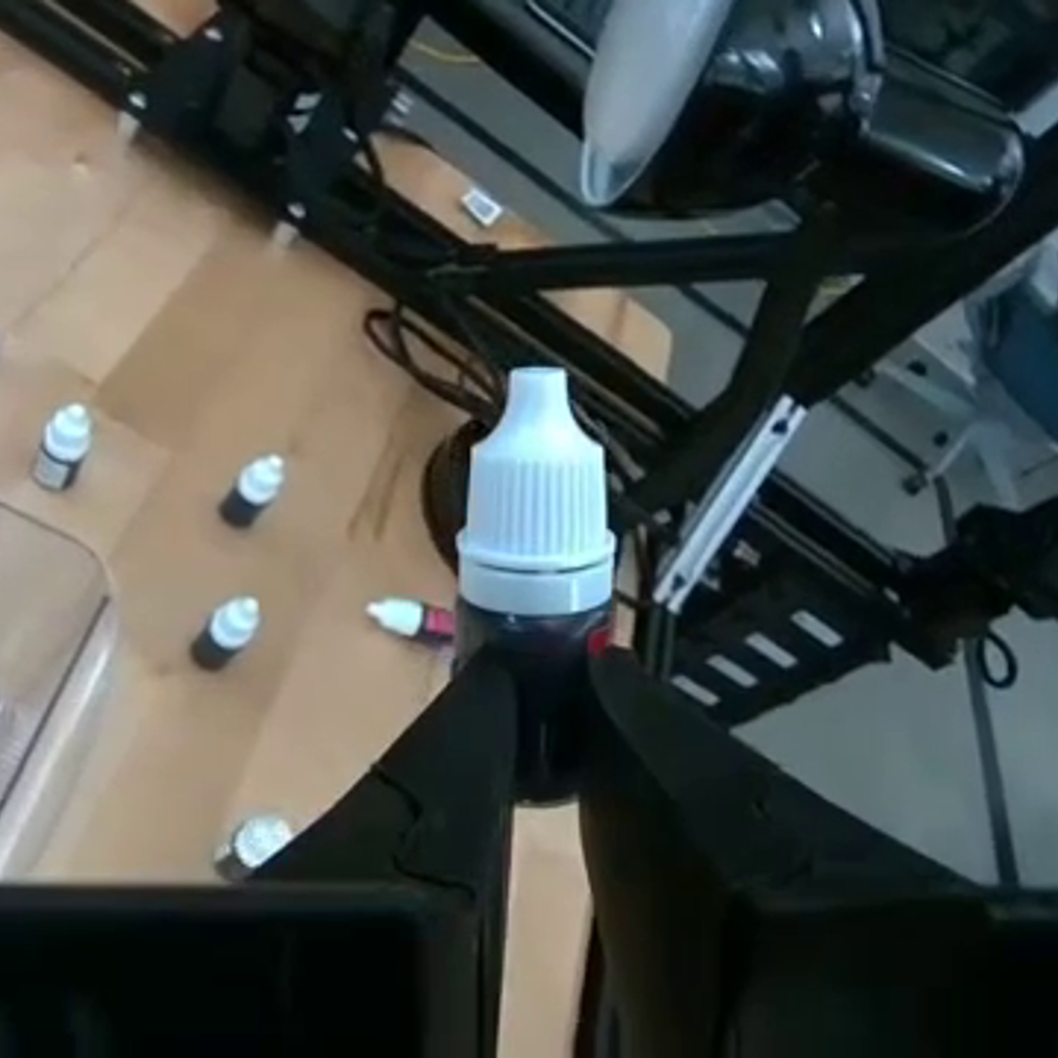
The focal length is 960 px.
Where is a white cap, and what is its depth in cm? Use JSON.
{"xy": [536, 539], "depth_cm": 10.7}
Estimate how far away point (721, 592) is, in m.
0.750
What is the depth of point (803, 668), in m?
0.770
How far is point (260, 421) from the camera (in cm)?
51.1
